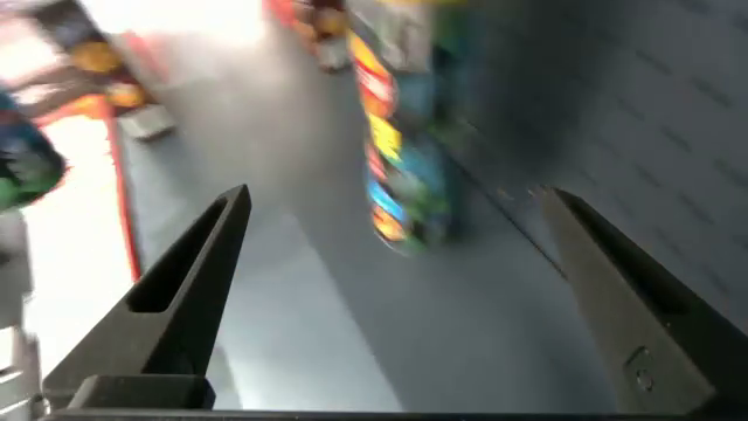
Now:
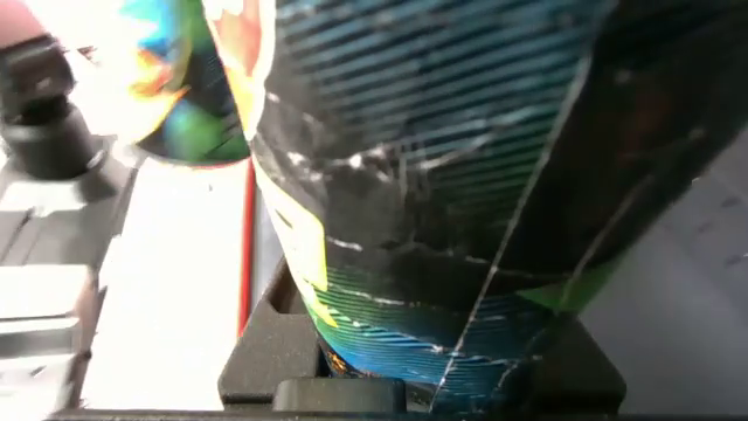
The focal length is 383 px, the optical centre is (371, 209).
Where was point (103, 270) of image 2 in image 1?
[27, 326]
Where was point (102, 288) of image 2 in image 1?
[31, 337]
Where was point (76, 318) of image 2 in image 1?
[17, 372]
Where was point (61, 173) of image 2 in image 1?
out of view
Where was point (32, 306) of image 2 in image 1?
out of view
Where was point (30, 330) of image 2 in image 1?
out of view
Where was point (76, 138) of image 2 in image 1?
out of view
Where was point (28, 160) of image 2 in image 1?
out of view
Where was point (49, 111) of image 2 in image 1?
out of view
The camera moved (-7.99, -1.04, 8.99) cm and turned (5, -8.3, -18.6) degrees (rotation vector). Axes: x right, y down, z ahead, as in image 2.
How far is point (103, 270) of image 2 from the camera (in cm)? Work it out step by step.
Same point in image 1: (27, 326)
Lens distortion: small
Corrected for the turn = (27, 326) rotated by (-5, 8.3, 18.6) degrees = (90, 250)
Parallax in y = 250 − 270 = -20 px
Pixels from centre = 250 − 209 = 41 px
Depth = (focal length × move down − pixels from centre × move ahead) / parallax = (383 × (-1.04) − 41 × 8.99) / (-20) = (-398.32 − 368.59) / (-20) = -766.91 / (-20) = 38.3 cm
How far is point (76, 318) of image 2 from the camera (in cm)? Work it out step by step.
Same point in image 1: (17, 372)
Lens distortion: small
Corrected for the turn = (17, 372) rotated by (-5, 8.3, 18.6) degrees = (67, 286)
Parallax in y = 286 − 318 = -32 px
Pixels from centre = 286 − 209 = 77 px
Depth = (focal length × move down − pixels from centre × move ahead) / parallax = (383 × (-1.04) − 77 × 8.99) / (-32) = (-398.32 − 692.23) / (-32) = -1090.55 / (-32) = 34.1 cm
